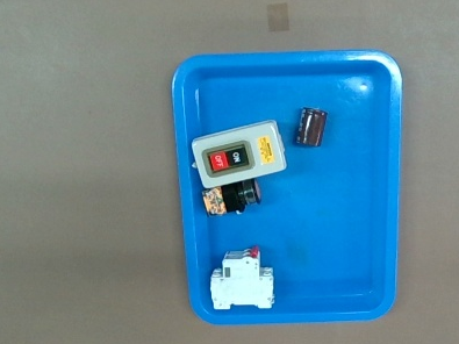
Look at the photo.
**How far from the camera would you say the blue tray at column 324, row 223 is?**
58.4 centimetres

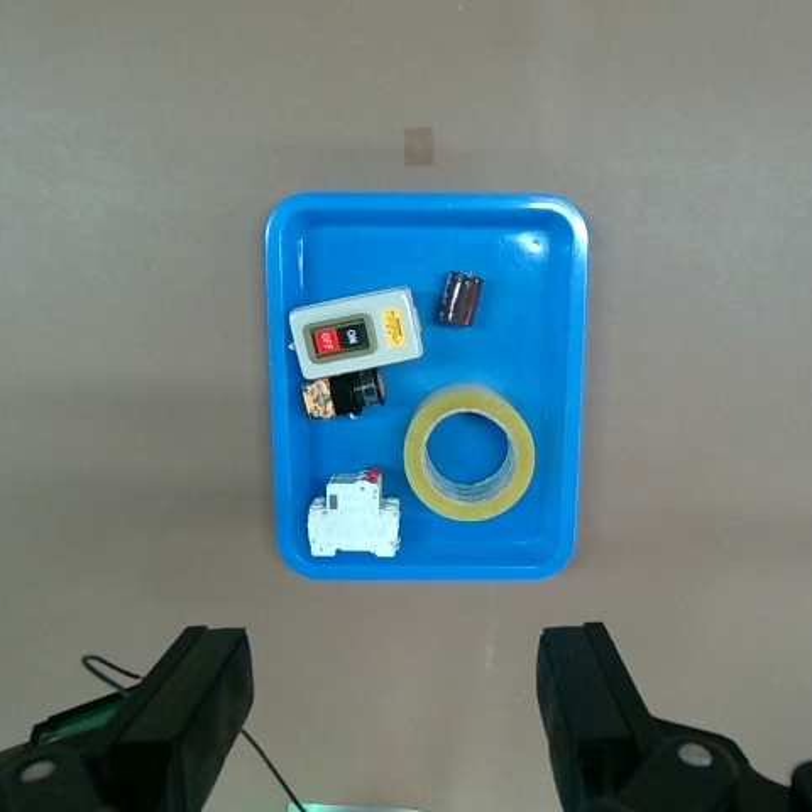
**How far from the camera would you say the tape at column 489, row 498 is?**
55.9 centimetres

